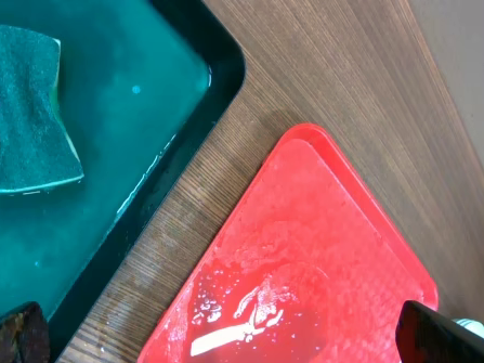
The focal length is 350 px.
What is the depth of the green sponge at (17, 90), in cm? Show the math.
Physical size ≈ 8.9 cm
Endpoints: (3, 26), (40, 189)
Size in the image = sqrt((40 - 3)^2 + (189 - 26)^2) = 167 px
Distance = focal length * physical size / size in the image = 350 * 8.9 / 167 = 18.7 cm
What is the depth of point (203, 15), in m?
0.244
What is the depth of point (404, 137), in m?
0.458
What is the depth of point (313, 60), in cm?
35.6
